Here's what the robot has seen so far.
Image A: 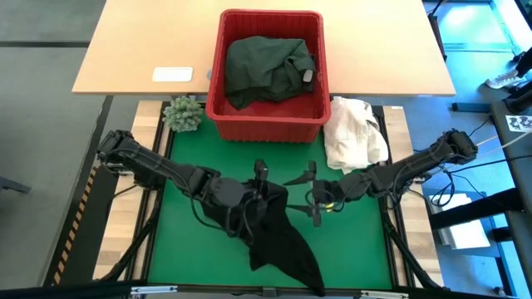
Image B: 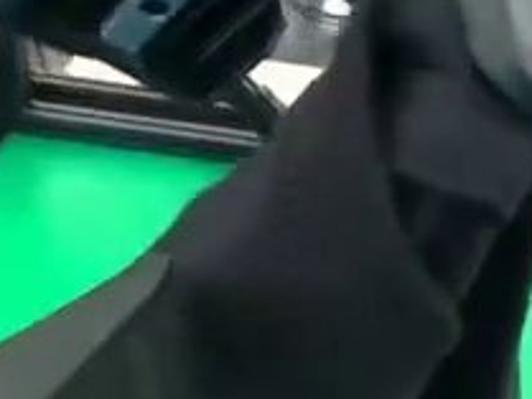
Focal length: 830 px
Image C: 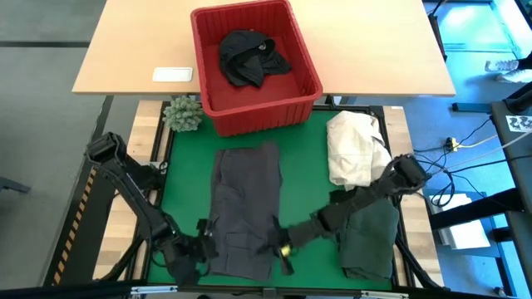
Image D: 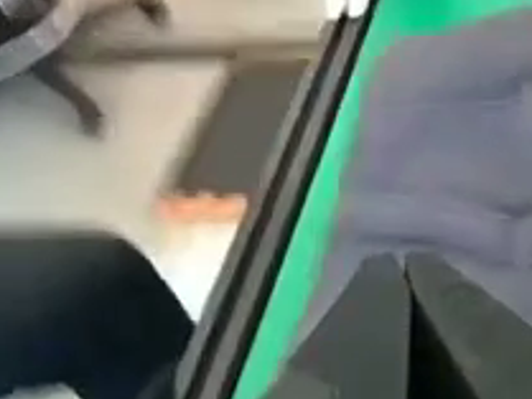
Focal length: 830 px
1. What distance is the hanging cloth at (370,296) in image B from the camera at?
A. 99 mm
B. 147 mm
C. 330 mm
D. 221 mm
A
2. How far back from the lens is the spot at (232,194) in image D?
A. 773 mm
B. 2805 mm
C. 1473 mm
C
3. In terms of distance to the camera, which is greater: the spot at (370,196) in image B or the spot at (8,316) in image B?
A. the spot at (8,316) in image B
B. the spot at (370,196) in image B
A
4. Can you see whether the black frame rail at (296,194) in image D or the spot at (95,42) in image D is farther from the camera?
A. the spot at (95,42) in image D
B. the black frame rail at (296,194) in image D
A
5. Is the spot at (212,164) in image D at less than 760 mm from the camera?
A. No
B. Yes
A
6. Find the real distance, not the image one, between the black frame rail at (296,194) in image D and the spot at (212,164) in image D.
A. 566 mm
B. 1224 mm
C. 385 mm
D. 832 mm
B
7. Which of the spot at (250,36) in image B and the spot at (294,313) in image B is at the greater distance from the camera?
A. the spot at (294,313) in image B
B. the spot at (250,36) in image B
B
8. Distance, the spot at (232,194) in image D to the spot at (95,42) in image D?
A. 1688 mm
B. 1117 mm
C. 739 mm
C
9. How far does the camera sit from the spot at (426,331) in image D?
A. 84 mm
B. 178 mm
A
